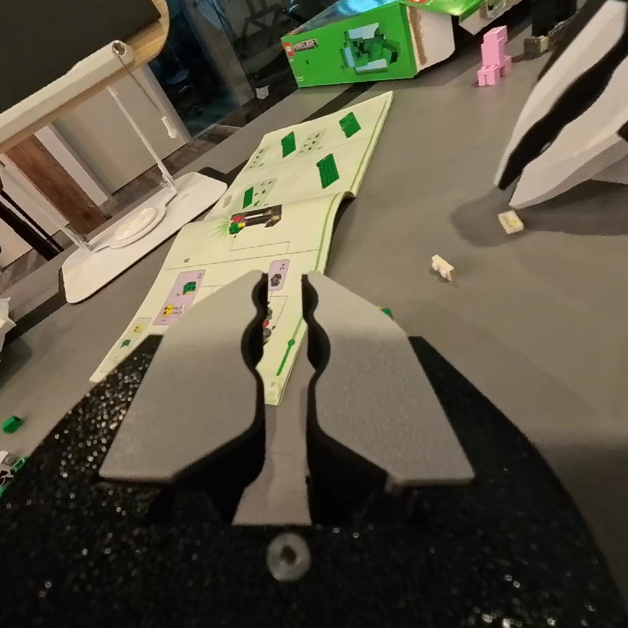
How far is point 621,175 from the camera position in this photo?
0.650 feet

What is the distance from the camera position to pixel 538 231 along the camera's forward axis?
21.1 centimetres

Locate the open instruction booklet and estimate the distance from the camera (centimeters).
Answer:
(273, 223), 29.8 centimeters

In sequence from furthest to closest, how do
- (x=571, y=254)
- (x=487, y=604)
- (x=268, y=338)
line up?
(x=268, y=338)
(x=571, y=254)
(x=487, y=604)

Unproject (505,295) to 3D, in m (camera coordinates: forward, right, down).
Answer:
(0.192, 0.093, -0.010)

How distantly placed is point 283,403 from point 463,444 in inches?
5.30

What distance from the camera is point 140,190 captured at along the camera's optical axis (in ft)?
10.170

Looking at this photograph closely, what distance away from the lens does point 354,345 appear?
3.70 inches

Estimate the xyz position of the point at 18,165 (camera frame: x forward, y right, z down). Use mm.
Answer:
(1869, -1638, -824)

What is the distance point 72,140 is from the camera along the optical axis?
3.021 metres

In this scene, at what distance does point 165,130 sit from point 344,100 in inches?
141.29

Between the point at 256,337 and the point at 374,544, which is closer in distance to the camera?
the point at 374,544

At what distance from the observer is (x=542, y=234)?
8.23 inches

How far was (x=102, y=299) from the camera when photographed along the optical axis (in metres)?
0.367

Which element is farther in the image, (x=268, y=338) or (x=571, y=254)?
(x=268, y=338)

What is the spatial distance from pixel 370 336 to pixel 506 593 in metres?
0.057

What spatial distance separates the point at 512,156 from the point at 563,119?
2.8 cm

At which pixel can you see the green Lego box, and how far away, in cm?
[369, 51], 44.6 cm

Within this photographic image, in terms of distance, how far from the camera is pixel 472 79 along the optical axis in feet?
1.212
